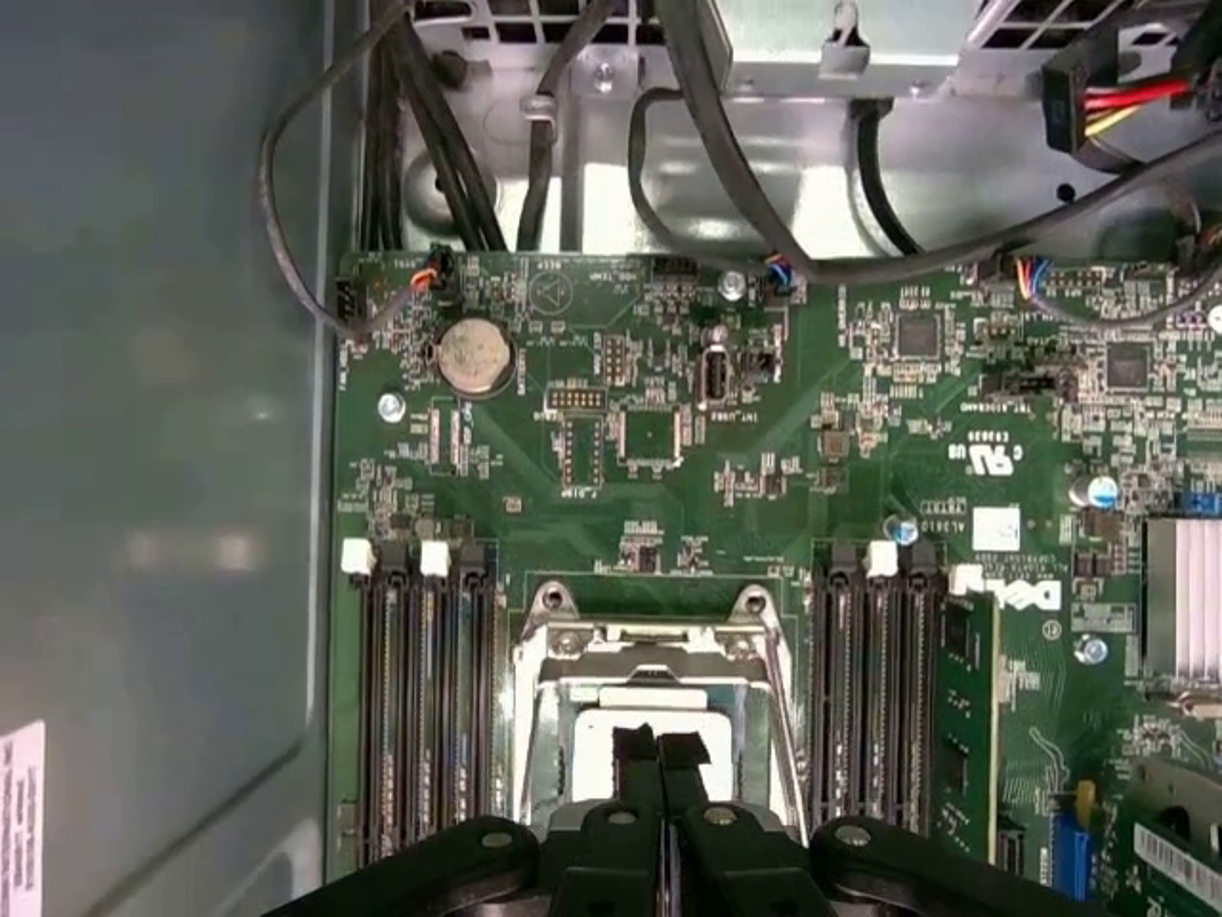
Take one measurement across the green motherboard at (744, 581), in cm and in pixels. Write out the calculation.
True size ≈ 21.9 cm
Edges: (336, 568), (1145, 594)
Size in pixels = sqrt((1145 - 336)^2 + (594 - 568)^2) = 809 px
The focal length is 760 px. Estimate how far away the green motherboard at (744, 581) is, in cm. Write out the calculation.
Depth = focal length * true size / size in pixels = 760 * 21.9 / 809 = 20.6 cm
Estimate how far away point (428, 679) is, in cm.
20.7
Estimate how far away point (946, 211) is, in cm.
22.2
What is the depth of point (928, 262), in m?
0.20
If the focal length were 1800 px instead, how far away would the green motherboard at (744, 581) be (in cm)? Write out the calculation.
Depth = focal length * true size / size in pixels = 1800 * 21.9 / 809 = 48.7 cm
